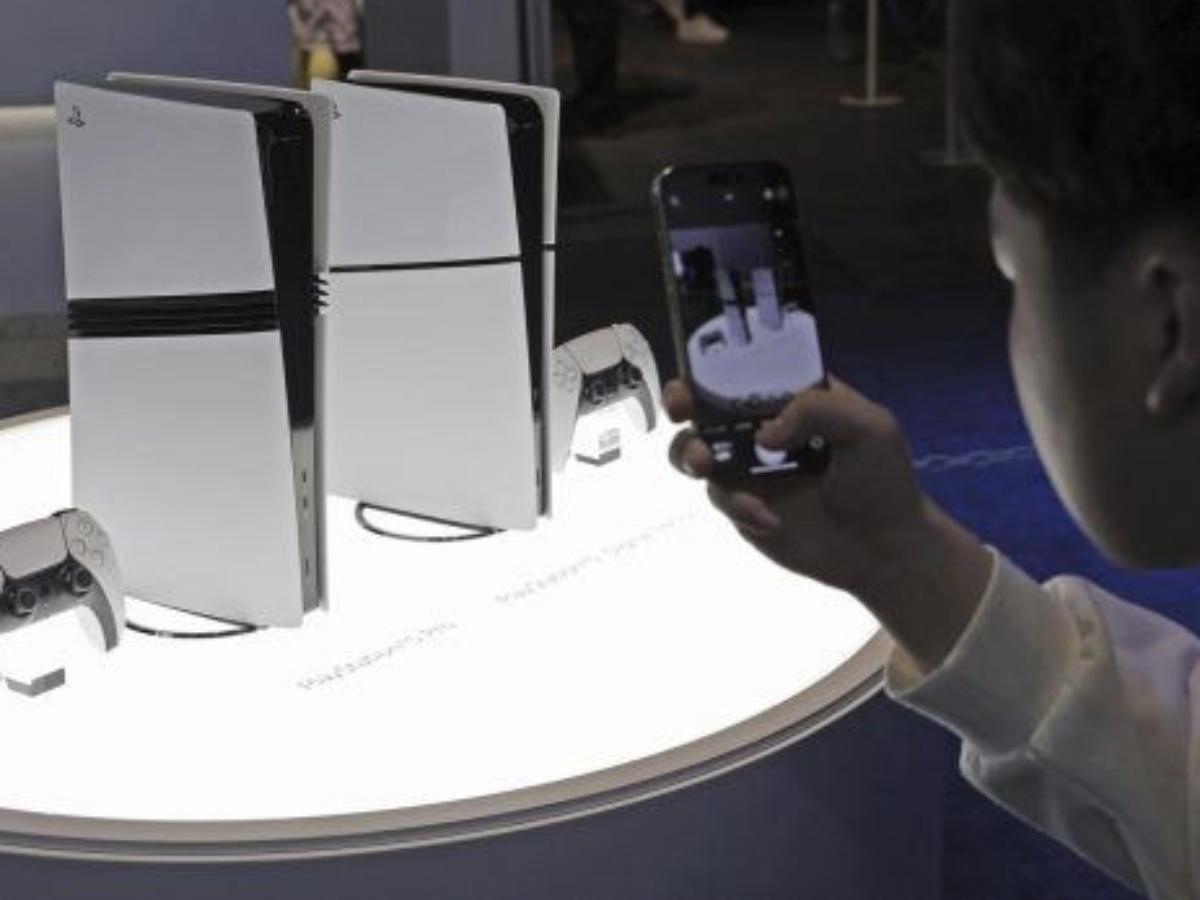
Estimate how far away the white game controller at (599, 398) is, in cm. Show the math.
Edges: (606, 326), (606, 463)
Real size ≈ 15.9 cm
Size in the image = 463 − 326 = 137 px
Focal length ≈ 2300 px
Depth = focal length × real size ÷ size in the image = 2300 × 15.9 ÷ 137 = 266.9 cm
